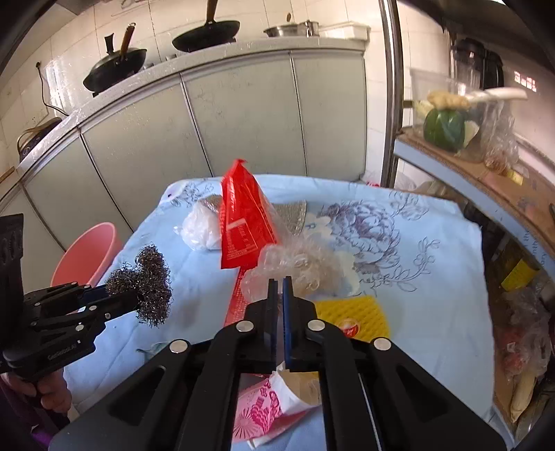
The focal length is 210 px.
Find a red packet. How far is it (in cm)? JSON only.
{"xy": [245, 224], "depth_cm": 18.5}
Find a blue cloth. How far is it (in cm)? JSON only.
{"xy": [415, 252], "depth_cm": 21.4}
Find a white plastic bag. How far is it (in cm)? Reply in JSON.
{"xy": [199, 230], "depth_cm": 24.0}
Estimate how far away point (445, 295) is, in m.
0.166
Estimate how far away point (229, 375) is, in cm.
5.1
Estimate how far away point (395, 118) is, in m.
0.367
